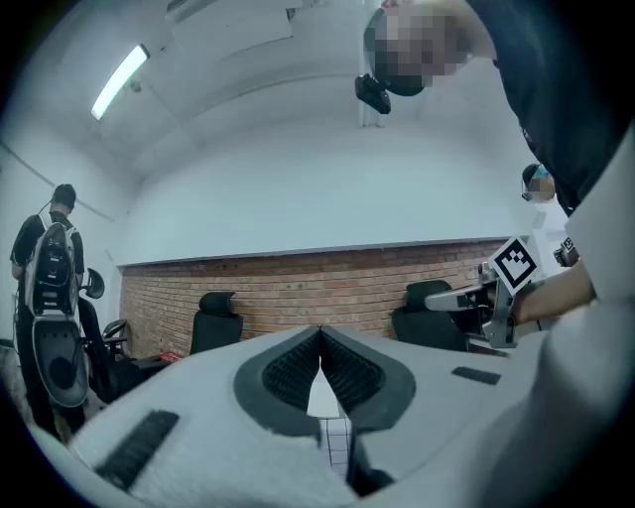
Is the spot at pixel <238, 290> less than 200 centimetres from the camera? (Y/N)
Y
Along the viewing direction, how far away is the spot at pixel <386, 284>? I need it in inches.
Roughly 38.6 inches from the viewpoint.
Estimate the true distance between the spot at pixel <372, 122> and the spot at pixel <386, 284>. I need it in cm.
approx 178.7 centimetres
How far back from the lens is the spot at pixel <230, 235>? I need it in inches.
The spot at pixel <230, 235> sits about 42.3 inches away.
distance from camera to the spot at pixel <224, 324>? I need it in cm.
Maybe 82.7 centimetres.
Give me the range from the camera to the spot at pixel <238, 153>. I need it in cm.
About 141.8 centimetres.
